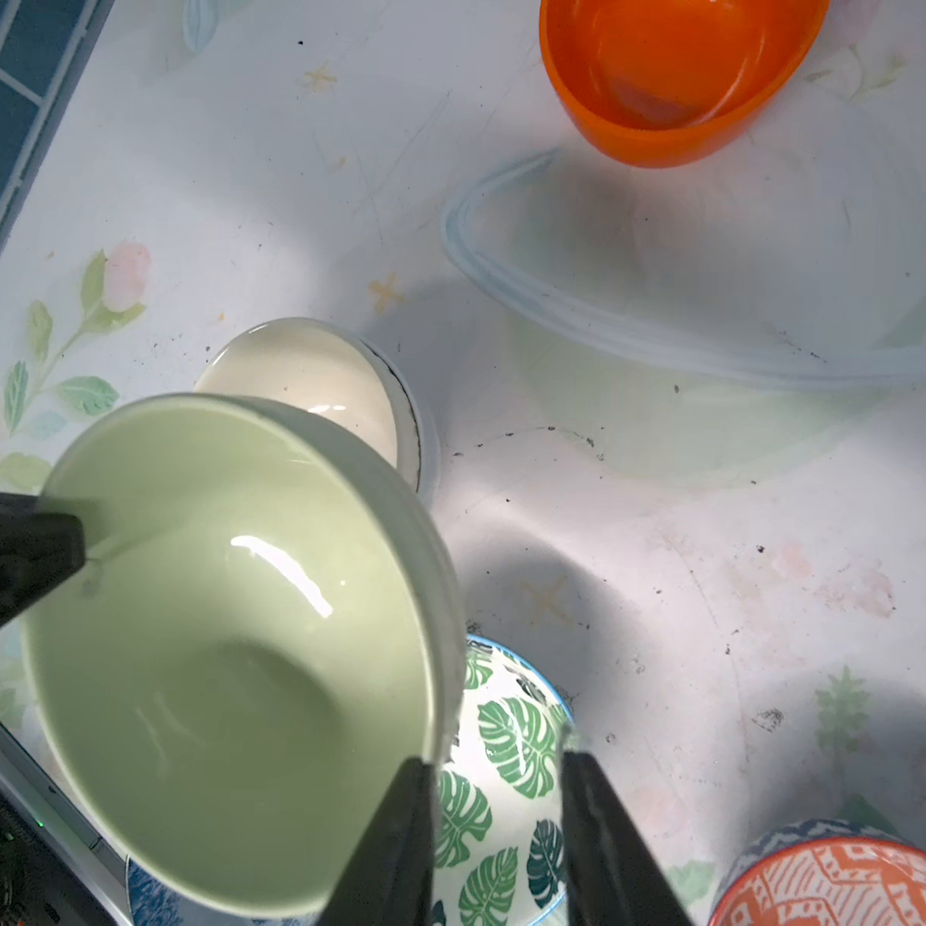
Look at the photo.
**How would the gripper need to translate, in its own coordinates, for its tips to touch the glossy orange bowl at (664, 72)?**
8.8 centimetres right, 14.1 centimetres up and 25.5 centimetres forward to get there.

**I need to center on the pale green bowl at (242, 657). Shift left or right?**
Pretty sure it's left.

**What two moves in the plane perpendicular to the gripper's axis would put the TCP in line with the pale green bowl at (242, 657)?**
The alignment correction needed for the pale green bowl at (242, 657) in gripper coordinates is 7.2 centimetres left and 2.6 centimetres down.

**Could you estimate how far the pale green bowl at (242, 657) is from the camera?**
That's 15.4 centimetres.

